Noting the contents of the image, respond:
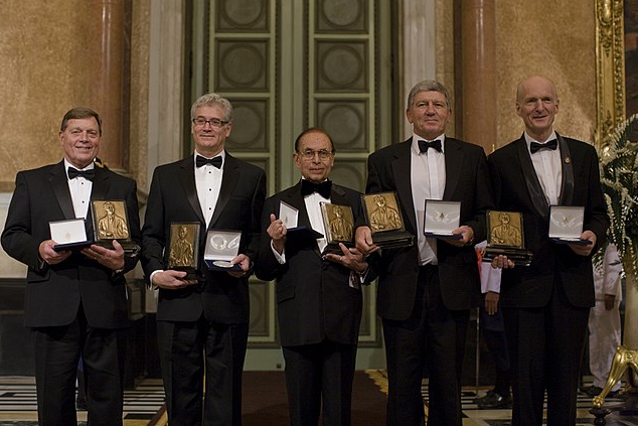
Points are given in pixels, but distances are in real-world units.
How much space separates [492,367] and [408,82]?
9.45 feet

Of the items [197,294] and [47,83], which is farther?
[47,83]

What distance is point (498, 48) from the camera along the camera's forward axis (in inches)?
316

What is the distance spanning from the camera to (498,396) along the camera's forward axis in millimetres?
6277

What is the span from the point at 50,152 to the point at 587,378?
5.54 m

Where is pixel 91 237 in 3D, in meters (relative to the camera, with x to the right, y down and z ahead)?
(-1.05, 0.11, 3.76)

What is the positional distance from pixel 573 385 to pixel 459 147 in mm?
1286

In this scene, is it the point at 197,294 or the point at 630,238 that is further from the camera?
the point at 630,238

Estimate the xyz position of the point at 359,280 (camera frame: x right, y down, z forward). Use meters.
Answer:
(0.20, 0.33, 4.02)

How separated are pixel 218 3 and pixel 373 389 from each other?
423cm

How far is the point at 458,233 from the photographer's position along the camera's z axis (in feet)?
12.3

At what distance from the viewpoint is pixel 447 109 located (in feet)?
13.4

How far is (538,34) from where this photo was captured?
8.07 metres

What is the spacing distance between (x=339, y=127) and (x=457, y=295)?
4768 mm

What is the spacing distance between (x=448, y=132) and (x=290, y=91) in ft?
5.55

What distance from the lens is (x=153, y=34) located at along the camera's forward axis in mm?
8066

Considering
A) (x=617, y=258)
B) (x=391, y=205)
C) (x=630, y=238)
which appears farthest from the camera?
(x=617, y=258)

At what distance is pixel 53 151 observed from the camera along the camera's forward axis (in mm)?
7824

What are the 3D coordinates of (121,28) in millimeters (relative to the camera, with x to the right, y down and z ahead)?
(-1877, -1748, 7726)

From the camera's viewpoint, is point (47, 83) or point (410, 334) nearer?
point (410, 334)

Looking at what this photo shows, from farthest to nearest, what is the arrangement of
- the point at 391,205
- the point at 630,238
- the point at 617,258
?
the point at 617,258
the point at 630,238
the point at 391,205

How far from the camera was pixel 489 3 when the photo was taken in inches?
308

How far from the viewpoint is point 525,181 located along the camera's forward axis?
4060mm
